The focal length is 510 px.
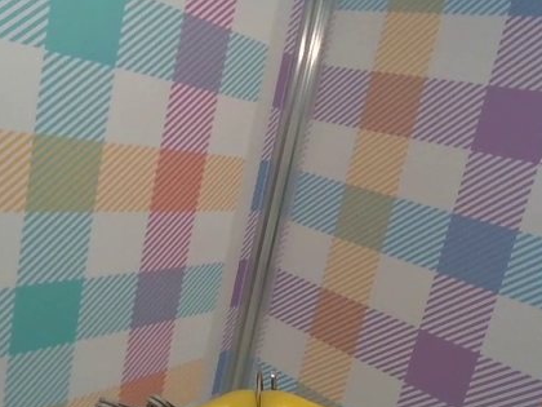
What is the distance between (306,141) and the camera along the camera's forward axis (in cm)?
86.3

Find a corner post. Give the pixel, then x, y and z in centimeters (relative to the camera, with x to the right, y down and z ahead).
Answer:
(283, 175), at (2.0, -4.7, 86.4)

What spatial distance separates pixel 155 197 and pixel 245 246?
0.237 meters

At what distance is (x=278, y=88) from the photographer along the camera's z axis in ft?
2.748

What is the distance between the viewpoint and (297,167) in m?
0.870

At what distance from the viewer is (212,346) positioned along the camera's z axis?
88.1 cm

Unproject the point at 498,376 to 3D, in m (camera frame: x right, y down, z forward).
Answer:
(0.306, 0.232, 0.675)

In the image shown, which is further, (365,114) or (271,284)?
(271,284)

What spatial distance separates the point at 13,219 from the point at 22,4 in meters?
0.220

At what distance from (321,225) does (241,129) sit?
0.672 feet

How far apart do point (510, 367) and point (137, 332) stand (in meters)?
0.518

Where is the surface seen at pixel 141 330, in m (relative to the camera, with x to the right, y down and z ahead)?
(-0.192, 0.187, 0.736)

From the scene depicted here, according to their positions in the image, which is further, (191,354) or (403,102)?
(191,354)

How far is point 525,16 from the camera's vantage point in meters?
0.659

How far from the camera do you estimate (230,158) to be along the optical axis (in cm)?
79.2

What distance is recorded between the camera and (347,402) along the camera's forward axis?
0.814 m

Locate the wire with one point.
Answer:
[258, 397]

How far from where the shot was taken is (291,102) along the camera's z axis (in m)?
0.850
